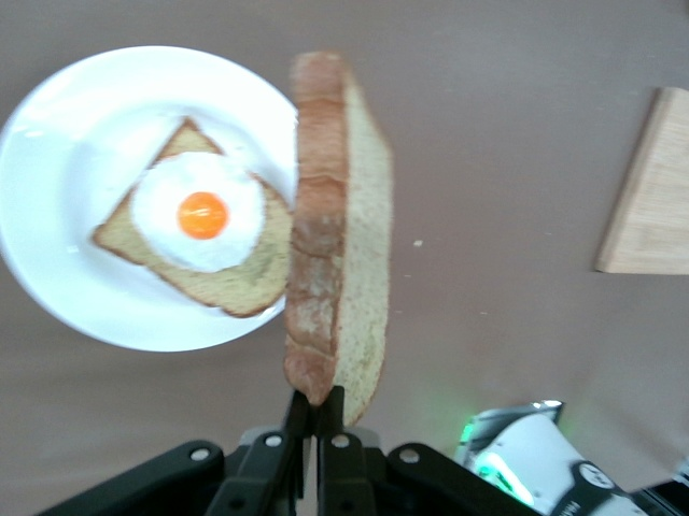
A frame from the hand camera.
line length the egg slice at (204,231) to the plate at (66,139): 104 mm
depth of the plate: 269 mm
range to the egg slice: 309 mm
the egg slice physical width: 92 mm
